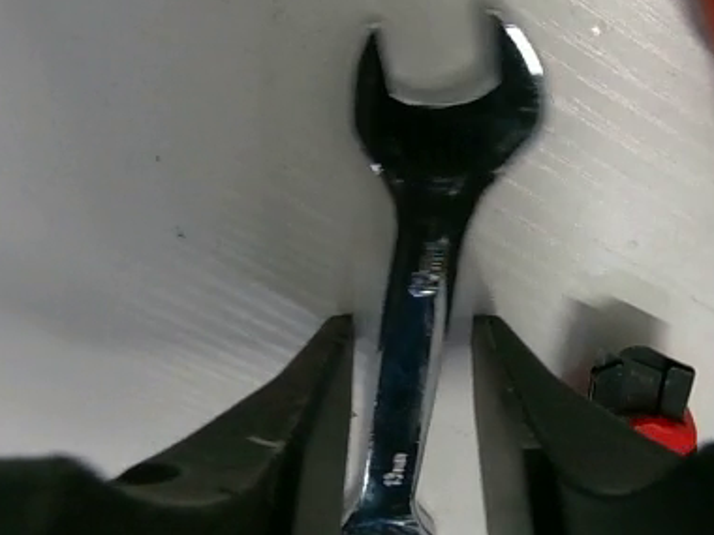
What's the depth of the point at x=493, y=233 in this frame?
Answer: 5.2 in
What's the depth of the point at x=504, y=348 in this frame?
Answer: 4.7 in
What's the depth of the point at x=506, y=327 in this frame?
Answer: 5.1 in
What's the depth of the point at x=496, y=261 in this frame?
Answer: 5.4 in
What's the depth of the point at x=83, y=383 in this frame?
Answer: 6.6 in
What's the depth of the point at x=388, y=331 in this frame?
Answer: 5.6 in
